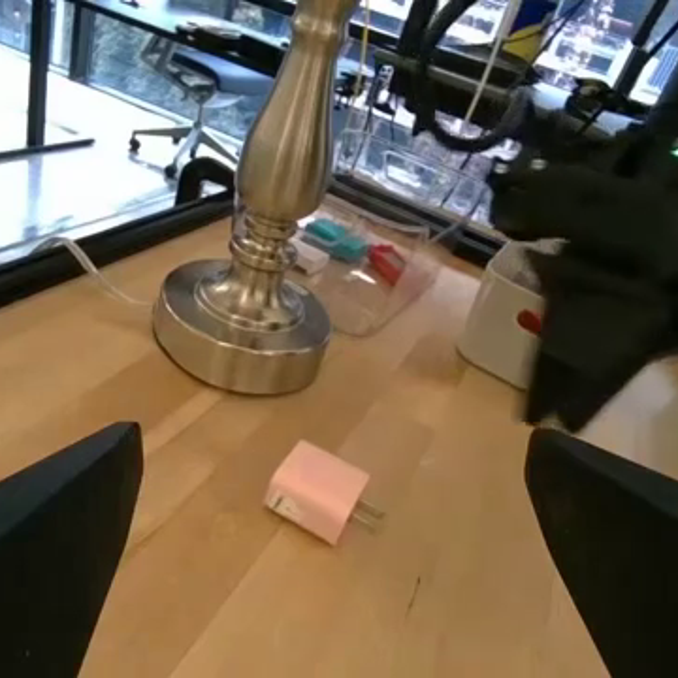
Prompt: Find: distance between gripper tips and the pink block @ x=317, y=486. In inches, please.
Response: 8.7

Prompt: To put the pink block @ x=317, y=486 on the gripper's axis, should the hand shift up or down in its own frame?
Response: down

